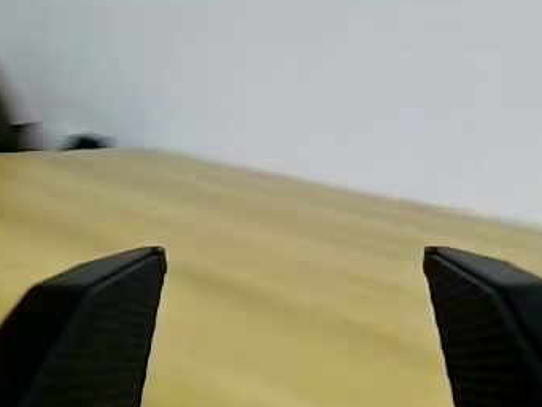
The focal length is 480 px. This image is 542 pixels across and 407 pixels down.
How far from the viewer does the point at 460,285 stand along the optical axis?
82 mm

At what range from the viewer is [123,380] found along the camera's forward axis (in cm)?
8.3

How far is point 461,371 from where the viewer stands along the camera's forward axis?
83 millimetres

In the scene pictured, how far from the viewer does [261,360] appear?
34.9 cm

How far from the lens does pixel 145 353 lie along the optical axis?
9.5cm

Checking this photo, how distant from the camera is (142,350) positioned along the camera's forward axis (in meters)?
0.09

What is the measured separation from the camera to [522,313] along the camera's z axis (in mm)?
65
